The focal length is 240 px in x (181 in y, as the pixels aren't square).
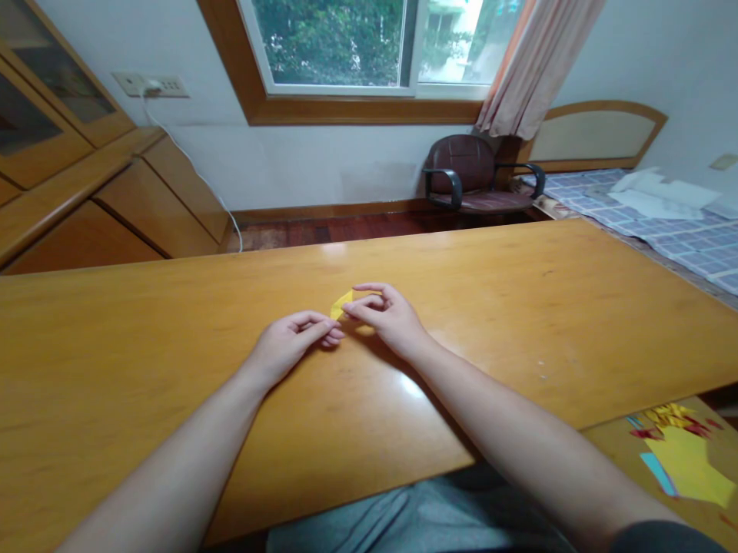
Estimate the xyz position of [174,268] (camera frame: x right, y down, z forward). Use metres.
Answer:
(-0.368, -0.022, 0.486)

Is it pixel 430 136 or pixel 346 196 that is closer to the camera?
pixel 430 136

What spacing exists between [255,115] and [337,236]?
89.8 cm

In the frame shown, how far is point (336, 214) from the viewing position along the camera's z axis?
1.81 meters

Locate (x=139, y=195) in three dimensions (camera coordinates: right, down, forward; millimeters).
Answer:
(-829, -392, 936)

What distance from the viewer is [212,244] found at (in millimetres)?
1428

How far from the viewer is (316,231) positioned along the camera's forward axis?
1.74m

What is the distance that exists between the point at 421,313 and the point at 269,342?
0.756 ft

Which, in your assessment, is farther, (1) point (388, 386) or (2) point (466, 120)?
(2) point (466, 120)

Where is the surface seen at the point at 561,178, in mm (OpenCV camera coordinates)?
(1279, -874, 1504)

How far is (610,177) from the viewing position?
1491 mm

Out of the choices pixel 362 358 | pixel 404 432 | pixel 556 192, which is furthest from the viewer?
pixel 556 192

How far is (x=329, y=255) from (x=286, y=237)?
1311mm

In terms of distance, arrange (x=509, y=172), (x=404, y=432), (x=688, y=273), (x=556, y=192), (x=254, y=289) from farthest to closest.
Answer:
(x=509, y=172) > (x=556, y=192) > (x=688, y=273) > (x=254, y=289) > (x=404, y=432)

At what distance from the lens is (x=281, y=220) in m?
1.78

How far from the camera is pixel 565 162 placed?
1739mm

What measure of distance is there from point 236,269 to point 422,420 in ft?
1.45

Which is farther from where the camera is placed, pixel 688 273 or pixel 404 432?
pixel 688 273

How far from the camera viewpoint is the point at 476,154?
143.6 cm

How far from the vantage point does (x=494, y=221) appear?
74.37 inches

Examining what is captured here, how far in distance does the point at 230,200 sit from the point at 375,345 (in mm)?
1700

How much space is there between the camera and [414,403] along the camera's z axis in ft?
0.98

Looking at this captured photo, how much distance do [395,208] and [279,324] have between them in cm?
177.8
